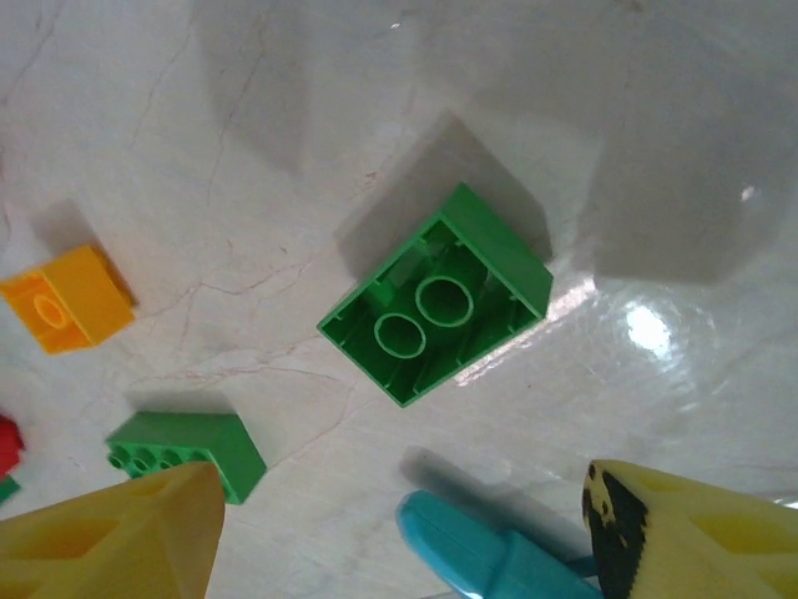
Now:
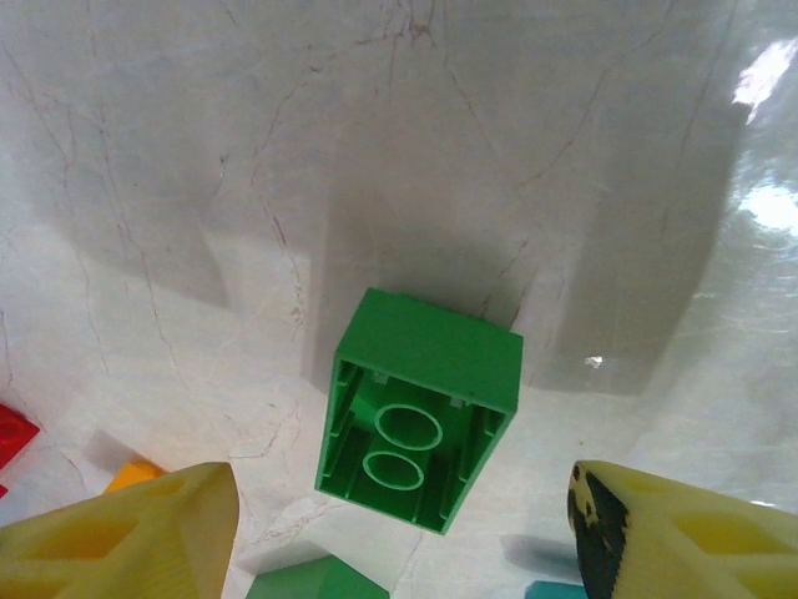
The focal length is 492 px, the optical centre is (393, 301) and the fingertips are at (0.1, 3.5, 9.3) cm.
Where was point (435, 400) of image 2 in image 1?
[478, 288]
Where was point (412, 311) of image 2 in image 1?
[488, 215]
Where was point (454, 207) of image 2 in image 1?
[563, 153]
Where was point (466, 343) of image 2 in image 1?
[520, 258]
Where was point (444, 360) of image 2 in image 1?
[506, 259]
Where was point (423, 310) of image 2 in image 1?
[496, 219]
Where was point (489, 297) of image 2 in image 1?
[539, 237]
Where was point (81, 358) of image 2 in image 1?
[110, 120]
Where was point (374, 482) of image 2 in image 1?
[374, 340]
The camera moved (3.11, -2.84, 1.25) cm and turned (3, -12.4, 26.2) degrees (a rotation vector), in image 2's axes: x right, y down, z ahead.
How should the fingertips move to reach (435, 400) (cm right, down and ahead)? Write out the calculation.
Match in image 1: (478, 288)
Lens distortion: small
Without the rotation = (478, 288) rotated by (-3, 12.4, -26.2) degrees = (580, 250)
Disparity in y = 250 - 400 = -150 px
Pixels from centre = 250 - 301 = -51 px
Depth = (focal length * move down - pixels from centre * move ahead) / disparity = (492 * (-2.84) - (-51) * 1.25) / (-150) = (-1397.28 - (-63.75)) / (-150) = -1333.53 / (-150) = 8.9 cm
Right of the camera = (x - centre x) * depth / focal length = (435 - 393) * 8.9 / 492 = 0.8 cm
Down from the camera = (y - centre y) * depth / focal length = (400 - 301) * 8.9 / 492 = 1.8 cm
Offset = (right, down, depth) - fingertips = (0.8, 1.8, 8.9) - (0.1, 3.5, 9.3) = (0.7, -1.7, -0.4) cm
If I closed now, would that point be between the fingertips? maybe
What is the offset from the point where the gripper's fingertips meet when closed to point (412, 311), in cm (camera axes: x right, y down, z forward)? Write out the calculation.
Match in image 1: (488, 215)
Lens distortion: small
Without the rotation = (488, 215) rotated by (-3, 12.4, -26.2) degrees = (554, 177)
Disparity in x = 554 - 412 = 142 px
Pixels from centre = 554 - 393 = 161 px
Depth = (focal length * move right - pixels from centre * move ahead) / disparity = (492 * 3.11 - 161 * 1.25) / 142 = (1530.12 - 201.25) / 142 = 1328.87 / 142 = 9.4 cm
Right of the camera = (x - centre x) * depth / focal length = (412 - 393) * 9.4 / 492 = 0.4 cm
Down from the camera = (y - centre y) * depth / focal length = (311 - 301) * 9.4 / 492 = 0.2 cm
Offset = (right, down, depth) - fingertips = (0.4, 0.2, 9.4) - (0.1, 3.5, 9.3) = (0.3, -3.3, 0.1) cm
If I closed now, would that point be between the fingertips? no
